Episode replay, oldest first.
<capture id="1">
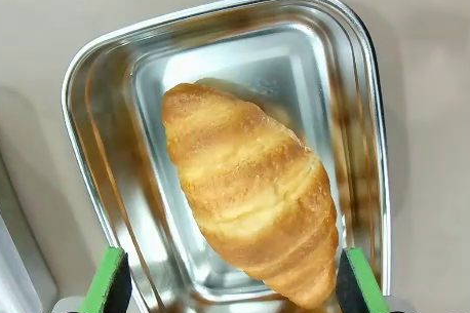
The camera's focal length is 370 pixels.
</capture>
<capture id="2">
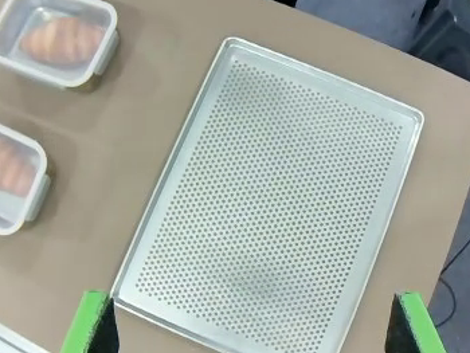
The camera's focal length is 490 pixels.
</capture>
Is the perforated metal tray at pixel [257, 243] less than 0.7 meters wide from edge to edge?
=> yes
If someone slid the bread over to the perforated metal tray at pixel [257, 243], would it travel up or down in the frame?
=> down
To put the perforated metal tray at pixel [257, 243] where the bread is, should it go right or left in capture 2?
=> left
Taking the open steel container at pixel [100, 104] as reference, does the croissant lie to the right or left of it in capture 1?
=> right
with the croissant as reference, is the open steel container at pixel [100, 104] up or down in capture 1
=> up
